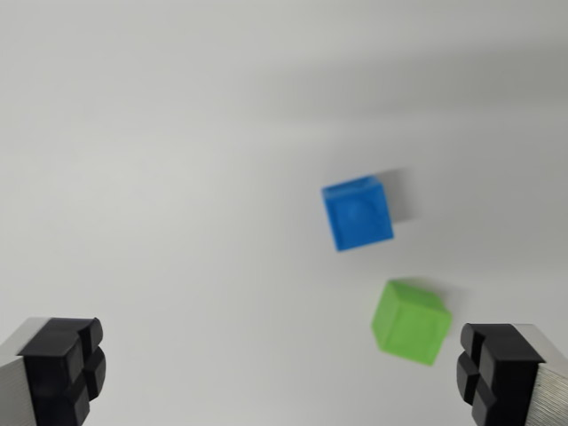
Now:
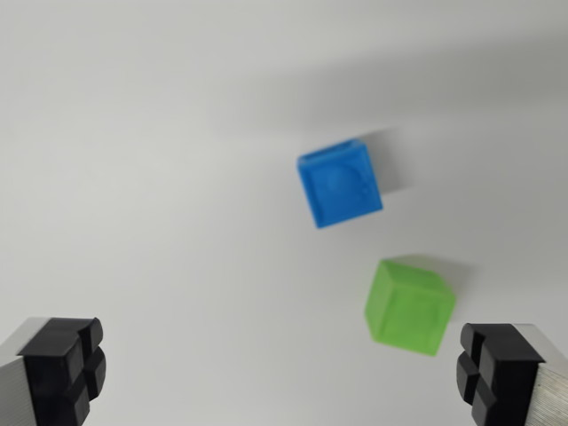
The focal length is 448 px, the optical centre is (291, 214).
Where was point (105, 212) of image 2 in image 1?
[152, 226]
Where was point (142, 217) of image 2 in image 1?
[184, 233]
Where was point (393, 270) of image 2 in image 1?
[399, 289]
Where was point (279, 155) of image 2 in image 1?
[305, 186]
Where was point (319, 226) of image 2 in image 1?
[338, 250]
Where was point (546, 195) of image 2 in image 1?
[533, 232]
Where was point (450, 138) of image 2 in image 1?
[453, 179]
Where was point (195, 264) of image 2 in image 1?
[227, 276]
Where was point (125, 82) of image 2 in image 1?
[179, 117]
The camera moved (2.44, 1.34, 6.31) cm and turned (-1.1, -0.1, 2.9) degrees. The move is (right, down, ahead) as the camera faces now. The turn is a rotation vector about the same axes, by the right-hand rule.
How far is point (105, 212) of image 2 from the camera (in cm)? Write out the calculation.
Same point in image 1: (152, 226)
Lens distortion: small
Without the rotation = (152, 226) rotated by (1.1, 0.1, -2.9) degrees = (153, 224)
Parallax in x = 153 - 105 = 48 px
Pixels from centre = 153 - 291 = -138 px
Depth = (focal length · move right - pixels from centre · move ahead) / parallax = (448 · 2.44 - (-138) · 6.31) / 48 = (1093.12 - (-870.78)) / 48 = 1963.9 / 48 = 40.9 cm
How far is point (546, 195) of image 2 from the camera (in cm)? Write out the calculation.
Same point in image 1: (533, 232)
Lens distortion: small
Without the rotation = (533, 232) rotated by (1.1, 0.1, -2.9) degrees = (534, 211)
Parallax in y = 211 - 195 = 16 px
Pixels from centre = 211 - 214 = -3 px
Depth = (focal length · move down - pixels from centre · move ahead) / parallax = (448 · 1.34 - (-3) · 6.31) / 16 = (600.32 - (-18.93)) / 16 = 619.25 / 16 = 38.7 cm
